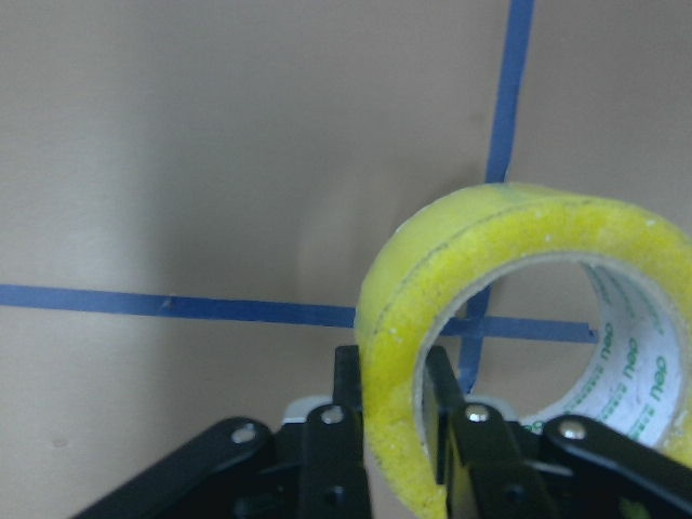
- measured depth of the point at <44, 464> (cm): 23
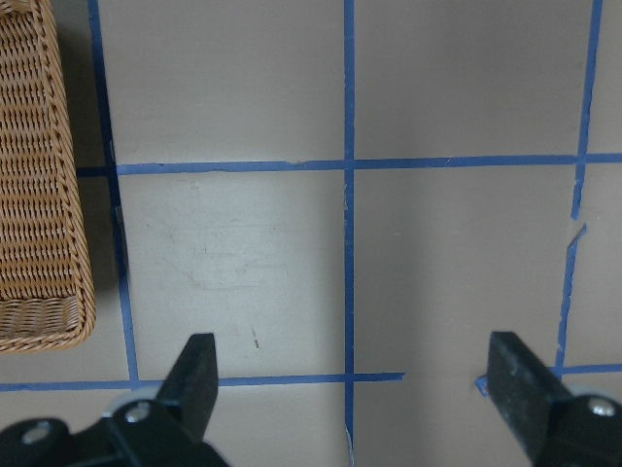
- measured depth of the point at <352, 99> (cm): 45
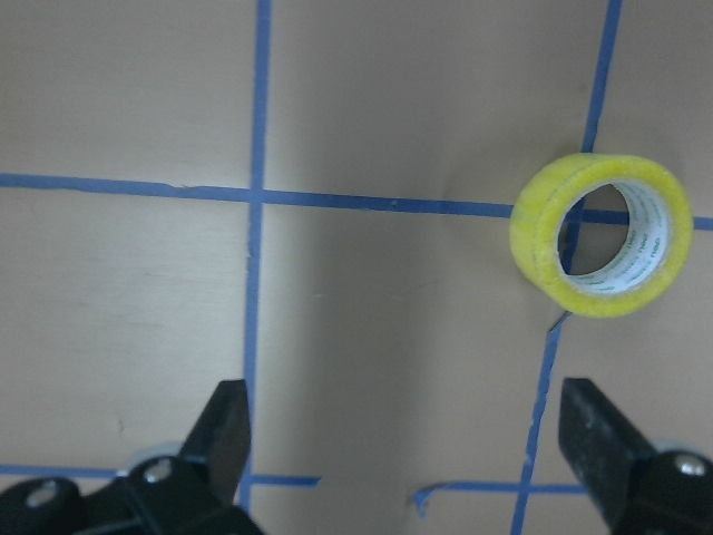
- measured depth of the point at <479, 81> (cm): 37
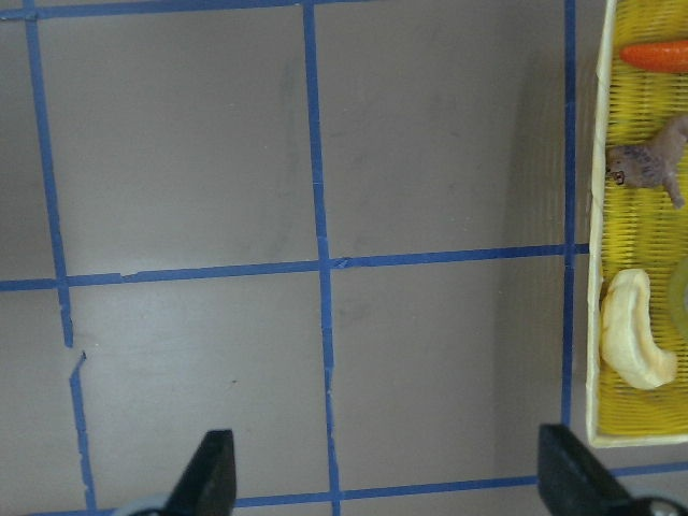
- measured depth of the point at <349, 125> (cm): 45
